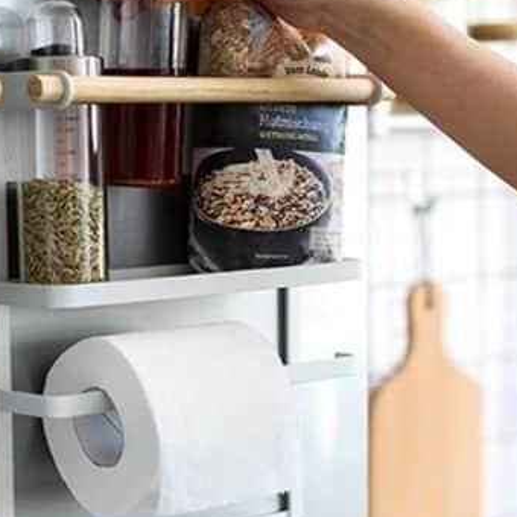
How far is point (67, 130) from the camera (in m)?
1.072
